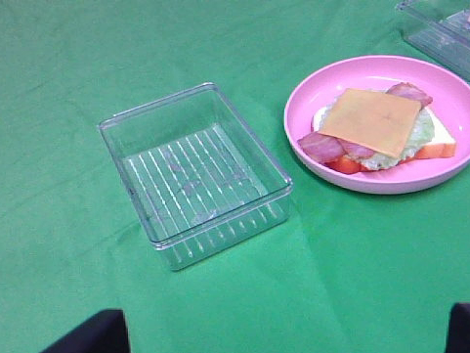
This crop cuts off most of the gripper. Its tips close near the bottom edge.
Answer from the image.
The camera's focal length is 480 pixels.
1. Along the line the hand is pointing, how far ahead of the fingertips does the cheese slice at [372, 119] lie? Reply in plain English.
The gripper's remaining advance to be level with the cheese slice at [372, 119] is 0.400 m.
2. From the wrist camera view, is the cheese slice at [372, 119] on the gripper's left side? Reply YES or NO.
NO
